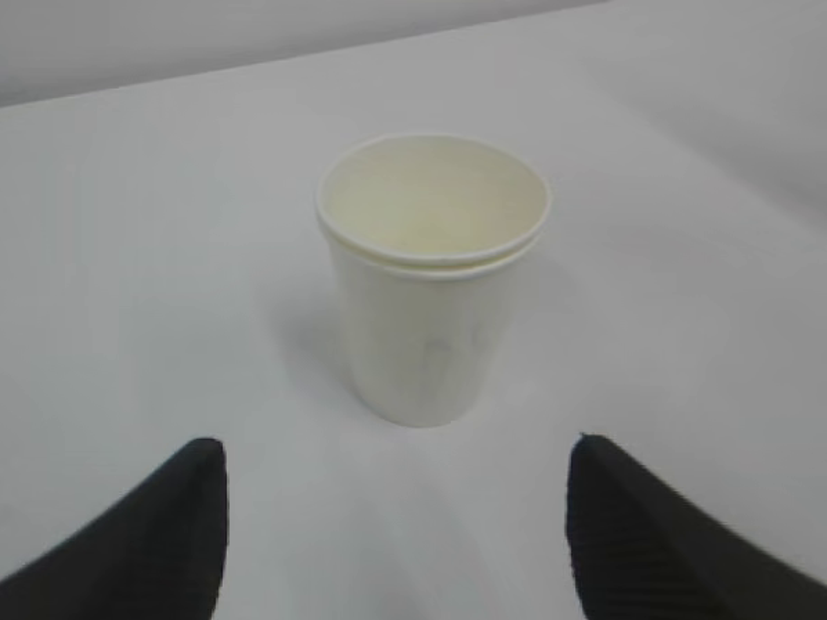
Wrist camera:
Along where the gripper points, the separation between its tips and the cup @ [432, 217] is 13 centimetres.
Looking through the wrist camera, the vertical separation between the gripper's forward line and the cup is 2 centimetres up.
With the gripper as reference, the cup sits to the right.
